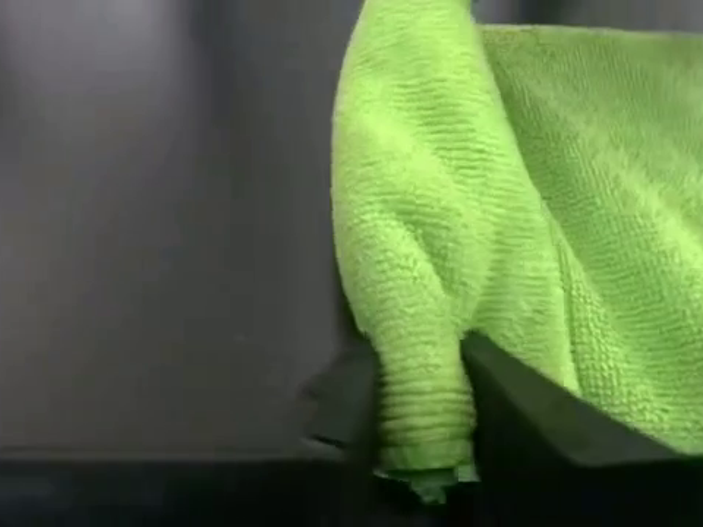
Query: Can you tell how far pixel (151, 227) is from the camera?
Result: 13.4 cm.
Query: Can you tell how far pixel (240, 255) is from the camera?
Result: 13.0 cm.
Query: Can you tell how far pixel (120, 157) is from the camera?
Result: 14.7 cm.
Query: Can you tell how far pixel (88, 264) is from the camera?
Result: 12.8 cm.
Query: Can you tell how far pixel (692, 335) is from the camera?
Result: 11.7 cm.
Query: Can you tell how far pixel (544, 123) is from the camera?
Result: 15.0 cm.
